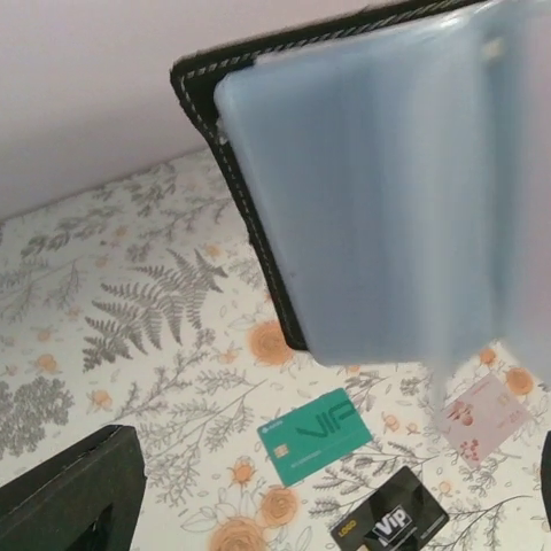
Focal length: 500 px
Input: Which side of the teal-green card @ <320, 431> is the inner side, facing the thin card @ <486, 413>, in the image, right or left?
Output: right
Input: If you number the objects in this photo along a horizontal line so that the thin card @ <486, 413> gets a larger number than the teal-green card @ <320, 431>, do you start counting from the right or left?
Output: left
